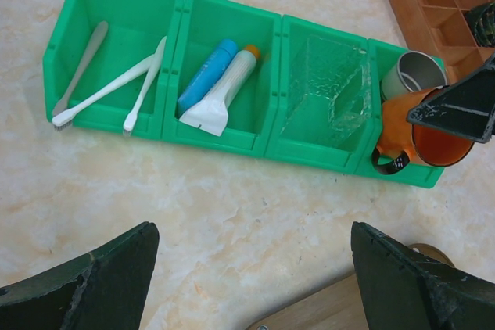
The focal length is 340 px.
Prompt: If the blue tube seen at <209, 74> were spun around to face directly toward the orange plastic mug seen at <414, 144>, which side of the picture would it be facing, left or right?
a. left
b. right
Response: b

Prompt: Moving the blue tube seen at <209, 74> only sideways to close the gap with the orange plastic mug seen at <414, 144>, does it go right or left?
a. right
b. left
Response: a

